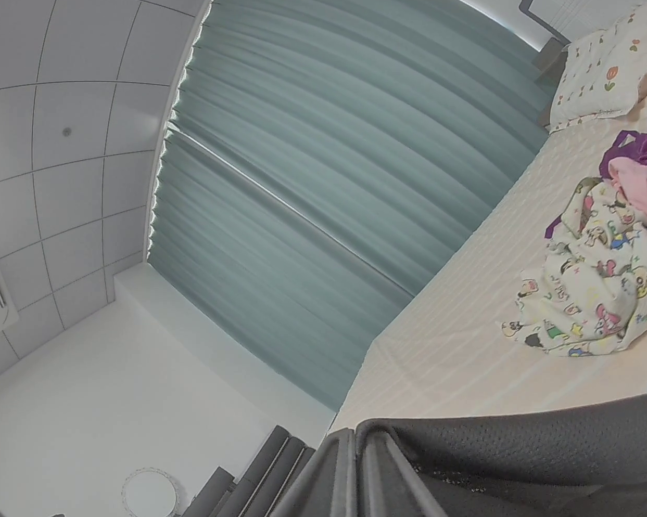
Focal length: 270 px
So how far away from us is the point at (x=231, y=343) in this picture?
8.9 ft

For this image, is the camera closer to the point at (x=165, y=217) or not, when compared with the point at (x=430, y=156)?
No

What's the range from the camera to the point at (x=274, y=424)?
7.5 ft

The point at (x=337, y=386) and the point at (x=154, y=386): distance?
6.1 ft

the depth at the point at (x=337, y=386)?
8.0 ft

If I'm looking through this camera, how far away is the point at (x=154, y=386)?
7.4 ft

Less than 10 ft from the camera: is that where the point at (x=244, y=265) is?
Yes

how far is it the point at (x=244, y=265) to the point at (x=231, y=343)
3.1 ft

